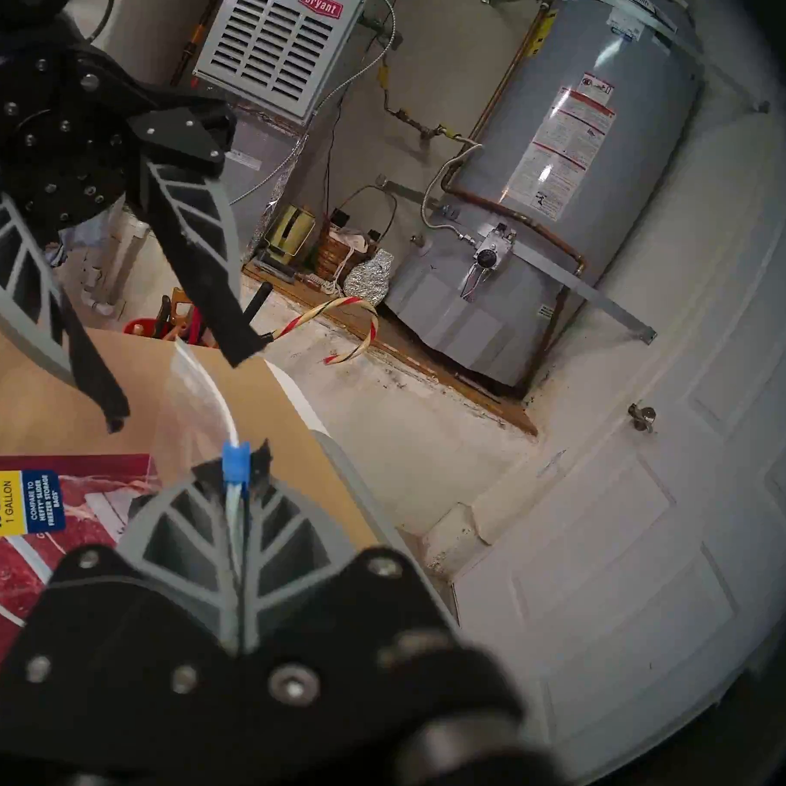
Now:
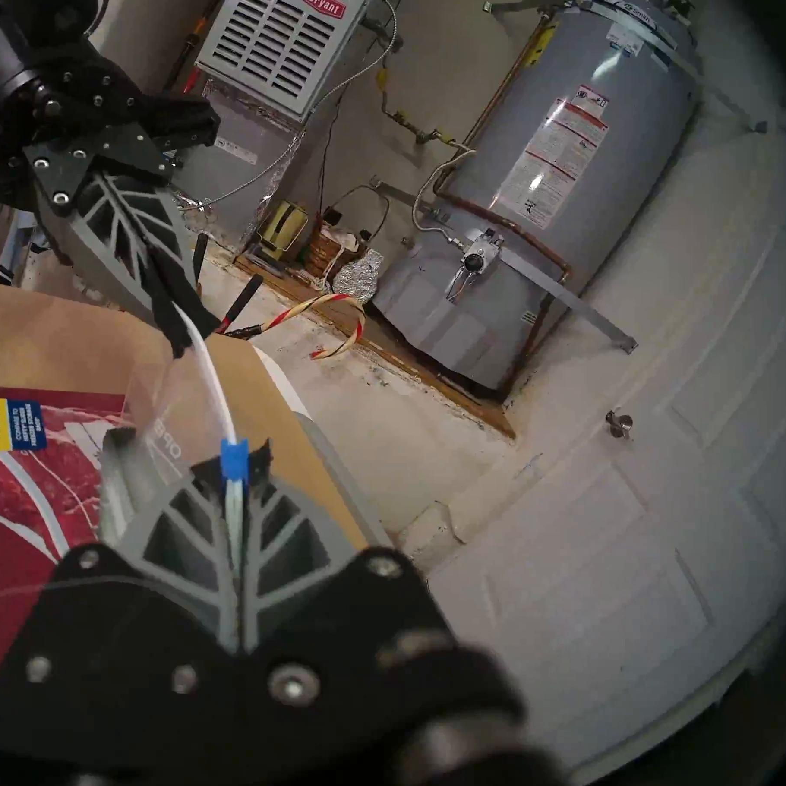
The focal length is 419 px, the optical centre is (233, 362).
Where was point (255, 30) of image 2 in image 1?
[253, 35]
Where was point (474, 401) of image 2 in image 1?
[493, 399]
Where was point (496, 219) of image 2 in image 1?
[506, 213]
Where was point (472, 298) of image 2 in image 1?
[486, 294]
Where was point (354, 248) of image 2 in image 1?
[363, 249]
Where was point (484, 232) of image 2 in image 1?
[496, 226]
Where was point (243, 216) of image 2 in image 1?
[250, 223]
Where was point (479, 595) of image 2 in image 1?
[506, 597]
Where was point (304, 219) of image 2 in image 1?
[311, 222]
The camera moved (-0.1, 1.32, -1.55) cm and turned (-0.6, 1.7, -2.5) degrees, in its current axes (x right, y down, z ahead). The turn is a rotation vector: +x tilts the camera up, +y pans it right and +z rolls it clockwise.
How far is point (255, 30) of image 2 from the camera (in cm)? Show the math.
Match in image 1: (253, 35)
Lens distortion: too large to triangulate
Depth by eye ≈ 104.2 cm
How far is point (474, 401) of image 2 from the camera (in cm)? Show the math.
Match in image 1: (493, 399)
Lens distortion: too large to triangulate
Depth by eye ≈ 140.9 cm
